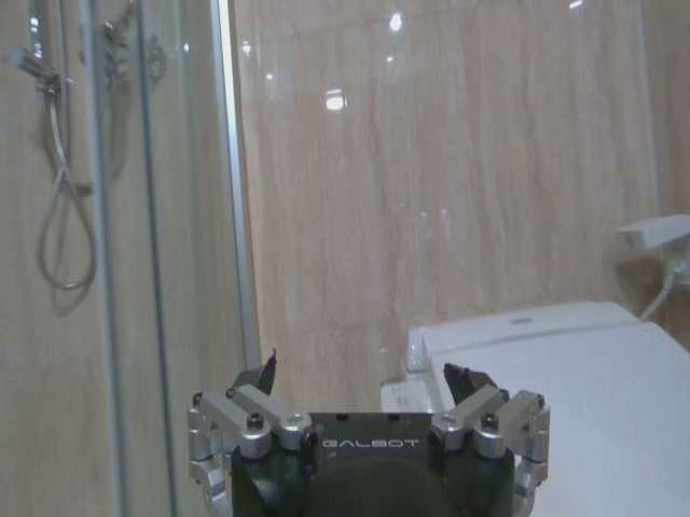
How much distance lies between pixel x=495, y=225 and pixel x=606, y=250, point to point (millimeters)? I'd say 259 mm.
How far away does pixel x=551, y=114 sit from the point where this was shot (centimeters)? About 84.3 cm.
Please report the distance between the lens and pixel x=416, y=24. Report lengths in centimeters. The camera is 88.0 cm from pixel x=416, y=24.
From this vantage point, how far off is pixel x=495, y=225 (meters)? Looks like 0.827 m.
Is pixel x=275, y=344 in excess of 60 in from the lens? no
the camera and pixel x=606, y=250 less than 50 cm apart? no
